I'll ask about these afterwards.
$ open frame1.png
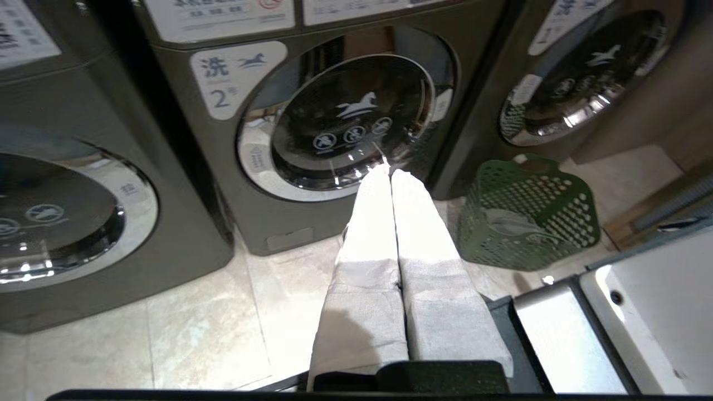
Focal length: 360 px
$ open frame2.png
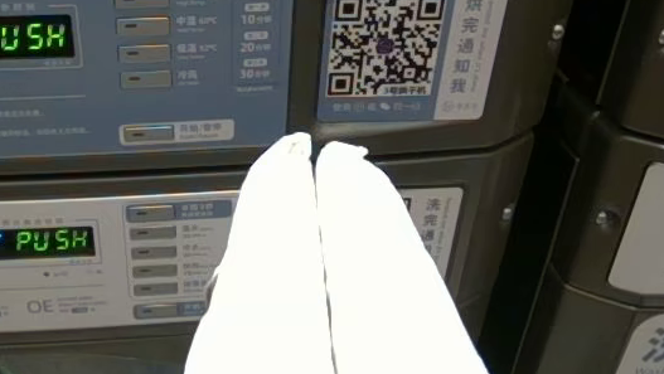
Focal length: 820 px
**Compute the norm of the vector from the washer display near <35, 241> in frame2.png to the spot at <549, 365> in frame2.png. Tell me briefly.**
I'd say 41.6 centimeters.

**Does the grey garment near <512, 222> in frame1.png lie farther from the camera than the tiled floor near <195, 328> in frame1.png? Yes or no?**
yes

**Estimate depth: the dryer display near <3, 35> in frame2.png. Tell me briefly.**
The camera is 41.3 centimeters from the dryer display near <3, 35> in frame2.png.

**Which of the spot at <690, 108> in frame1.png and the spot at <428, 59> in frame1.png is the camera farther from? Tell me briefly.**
That would be the spot at <690, 108> in frame1.png.

